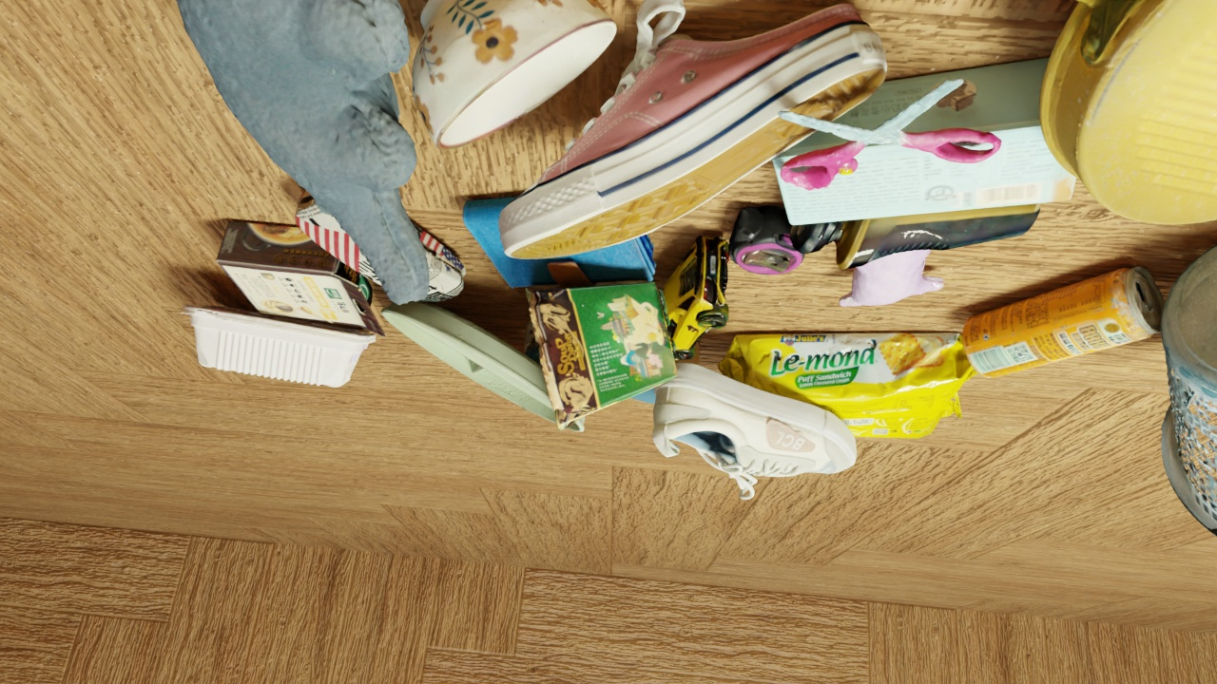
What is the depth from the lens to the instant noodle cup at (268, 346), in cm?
88.2
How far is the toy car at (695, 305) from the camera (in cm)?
73.9
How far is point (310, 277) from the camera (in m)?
0.764
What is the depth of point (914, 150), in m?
0.503
